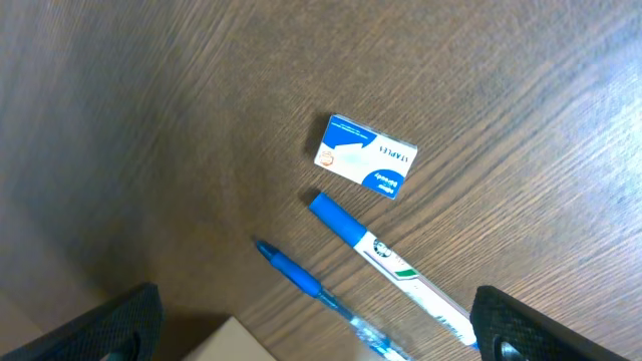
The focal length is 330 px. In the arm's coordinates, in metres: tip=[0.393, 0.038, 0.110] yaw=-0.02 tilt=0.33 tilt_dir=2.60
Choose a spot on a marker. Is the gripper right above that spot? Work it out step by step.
Marker: pixel (408, 280)
Spot straight below the gripper: (373, 187)
Offset right in the image ≈ 0.026 m
Offset up in the image ≈ -0.052 m
Image right, in the arm's axes = (cos(yaw), sin(yaw)) = (cos(-0.02), sin(-0.02)) = (1.000, -0.020)
Image up, in the arm's axes = (-sin(yaw), cos(yaw)) = (0.020, 1.000)
Move = offset right × image right + offset up × image up = 0.026 × (1.000, -0.020) + (-0.052) × (0.020, 1.000) = (0.025, -0.053) m
Goal = tip + move = (0.393, 0.038) + (0.025, -0.053) = (0.418, -0.015) m
Distance to move = √(0.025² + (-0.053)²) = 0.059 m
Lined up (within 0.02 m)? 0.059 ≥ 0.02, so no
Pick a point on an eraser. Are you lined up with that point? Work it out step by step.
Eraser: pixel (368, 156)
Spot straight below the gripper: (373, 187)
Offset right in the image ≈ -0.001 m
Offset up in the image ≈ 0.023 m
Image right, in the arm's axes = (cos(yaw), sin(yaw)) = (cos(-0.02), sin(-0.02)) = (1.000, -0.020)
Image up, in the arm's axes = (-sin(yaw), cos(yaw)) = (0.020, 1.000)
Move = offset right × image right + offset up × image up = -0.001 × (1.000, -0.020) + 0.023 × (0.020, 1.000) = (-0.001, 0.023) m
Goal = tip + move = (0.393, 0.038) + (-0.001, 0.023) = (0.392, 0.061) m
Distance to move = √((-0.001)² + 0.023²) = 0.023 m
Lined up (within 0.02 m)? 0.023 ≥ 0.02, so no
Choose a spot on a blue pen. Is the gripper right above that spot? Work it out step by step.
Blue pen: pixel (373, 337)
Spot straight below the gripper: (373, 187)
Offset right in the image ≈ 0.006 m
Offset up in the image ≈ -0.106 m
Image right, in the arm's axes = (cos(yaw), sin(yaw)) = (cos(-0.02), sin(-0.02)) = (1.000, -0.020)
Image up, in the arm's axes = (-sin(yaw), cos(yaw)) = (0.020, 1.000)
Move = offset right × image right + offset up × image up = 0.006 × (1.000, -0.020) + (-0.106) × (0.020, 1.000) = (0.004, -0.106) m
Goal = tip + move = (0.393, 0.038) + (0.004, -0.106) = (0.397, -0.068) m
Distance to move = √(0.004² + (-0.106)²) = 0.106 m
Lined up (within 0.02 m)? 0.106 ≥ 0.02, so no
